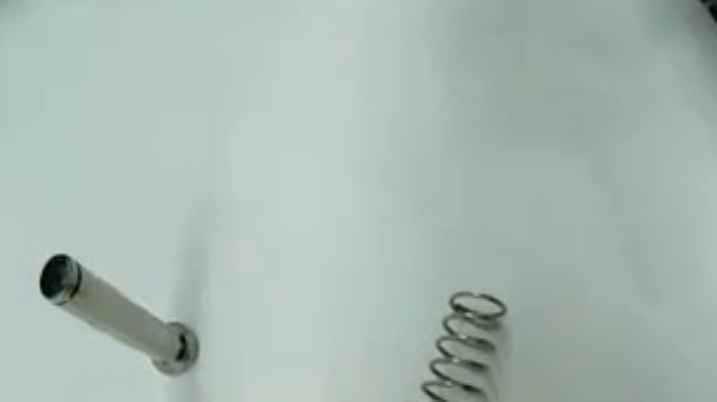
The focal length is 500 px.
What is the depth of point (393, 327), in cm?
14.2
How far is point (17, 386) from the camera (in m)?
0.132
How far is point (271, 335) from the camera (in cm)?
14.2
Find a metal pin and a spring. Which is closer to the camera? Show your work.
Metal pin: at (66, 283), depth ~ 9.0 cm
Spring: at (459, 389), depth ~ 13.2 cm
Comparison: 9.0 < 13.2
Closer: metal pin
